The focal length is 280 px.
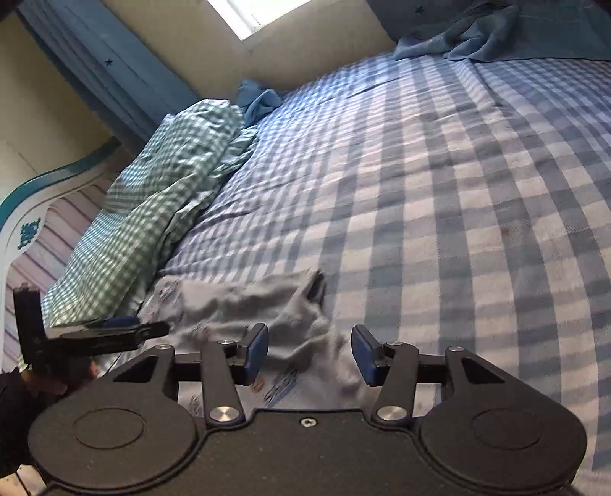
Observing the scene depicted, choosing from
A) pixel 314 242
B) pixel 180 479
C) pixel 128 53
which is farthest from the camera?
pixel 128 53

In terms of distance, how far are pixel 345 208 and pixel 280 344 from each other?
0.184 metres

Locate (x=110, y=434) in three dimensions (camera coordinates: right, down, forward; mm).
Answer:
(-41, 35, 40)

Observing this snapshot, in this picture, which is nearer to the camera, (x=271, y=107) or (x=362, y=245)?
(x=362, y=245)

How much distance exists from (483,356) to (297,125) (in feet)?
2.038

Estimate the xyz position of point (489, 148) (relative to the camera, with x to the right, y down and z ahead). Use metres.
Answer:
(0.210, -0.134, 0.267)

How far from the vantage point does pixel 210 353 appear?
0.086m

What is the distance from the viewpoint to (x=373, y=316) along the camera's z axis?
0.232 meters

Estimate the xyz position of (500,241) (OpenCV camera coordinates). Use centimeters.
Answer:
(16.2, -1.8, 20.4)

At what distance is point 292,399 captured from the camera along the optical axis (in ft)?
0.729

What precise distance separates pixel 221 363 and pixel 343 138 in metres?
0.466

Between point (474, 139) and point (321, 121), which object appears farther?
point (321, 121)

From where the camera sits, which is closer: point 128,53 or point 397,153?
point 397,153

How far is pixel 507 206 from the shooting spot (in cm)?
21.6

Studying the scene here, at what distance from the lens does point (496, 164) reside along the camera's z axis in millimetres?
250

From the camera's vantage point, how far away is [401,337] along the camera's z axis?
0.208 metres

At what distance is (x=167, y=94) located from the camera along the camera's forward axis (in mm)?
937

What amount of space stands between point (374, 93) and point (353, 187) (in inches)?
13.36

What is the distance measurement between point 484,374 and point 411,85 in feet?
1.931

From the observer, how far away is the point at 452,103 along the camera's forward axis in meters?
0.361

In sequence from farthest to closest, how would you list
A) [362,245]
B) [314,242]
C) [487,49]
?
[487,49] > [314,242] > [362,245]

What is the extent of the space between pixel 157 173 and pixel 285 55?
64.7 centimetres

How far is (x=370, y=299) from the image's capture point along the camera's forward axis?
244 mm
